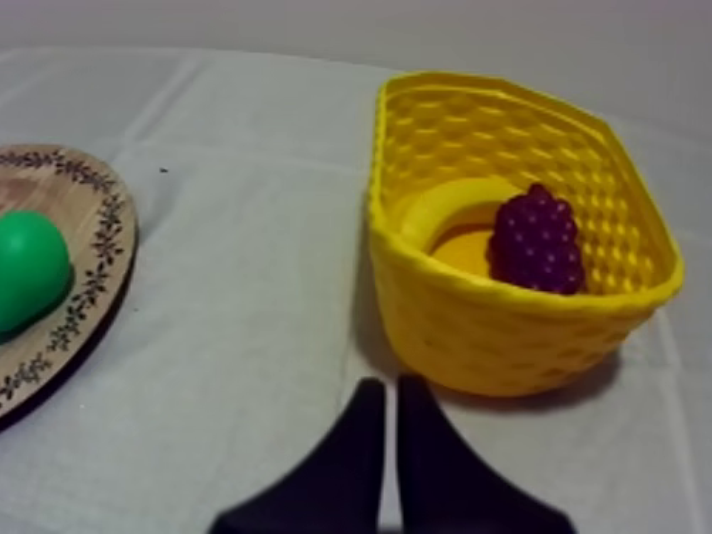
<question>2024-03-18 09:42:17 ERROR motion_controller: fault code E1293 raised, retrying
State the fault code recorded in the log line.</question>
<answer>The fault code is E1293.</answer>
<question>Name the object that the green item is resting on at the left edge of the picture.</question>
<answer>A round plate with a leafy border</answer>
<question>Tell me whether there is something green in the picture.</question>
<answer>Yes, there is a green object in the picture.</answer>
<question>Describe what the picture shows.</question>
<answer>A yellow basket holding a toy banana and a bunch of purple grapes sits on a white cloth, with a green object on a decorated round plate to the left and dark gripper fingers at the bottom.</answer>
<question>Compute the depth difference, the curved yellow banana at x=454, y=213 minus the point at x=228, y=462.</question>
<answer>4.7 in</answer>
